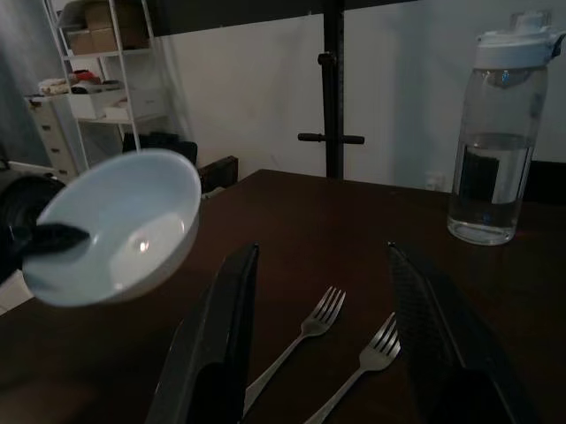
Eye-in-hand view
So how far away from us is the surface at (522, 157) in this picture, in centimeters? 32.4 cm
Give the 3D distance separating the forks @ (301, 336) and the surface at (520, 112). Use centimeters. 26.6 cm
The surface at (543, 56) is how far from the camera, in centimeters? 29.1 cm
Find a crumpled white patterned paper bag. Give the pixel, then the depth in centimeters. No crumpled white patterned paper bag visible
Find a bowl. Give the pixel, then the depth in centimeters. (125, 225), 33.5 cm
